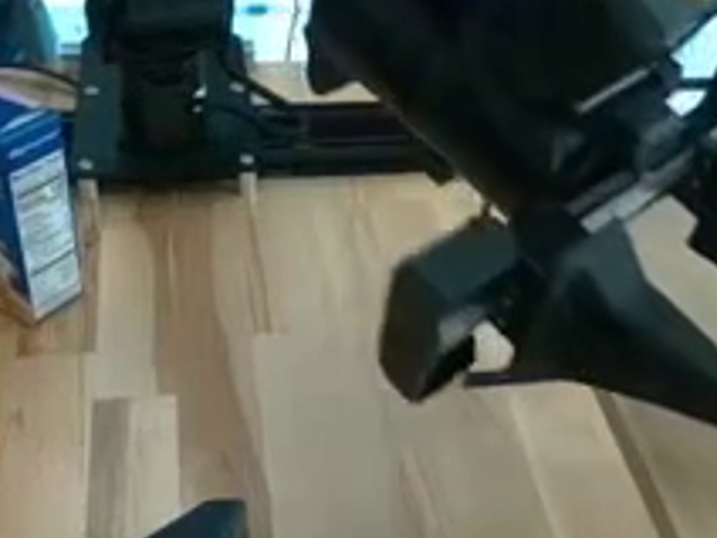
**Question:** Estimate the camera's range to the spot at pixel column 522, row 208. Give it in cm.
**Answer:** ~33.7 cm

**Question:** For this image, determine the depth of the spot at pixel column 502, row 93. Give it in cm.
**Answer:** ~33.6 cm

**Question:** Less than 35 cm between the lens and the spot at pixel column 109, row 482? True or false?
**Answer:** false

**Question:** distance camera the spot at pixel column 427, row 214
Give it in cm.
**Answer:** ~76.0 cm

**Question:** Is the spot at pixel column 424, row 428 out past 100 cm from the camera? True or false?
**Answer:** false

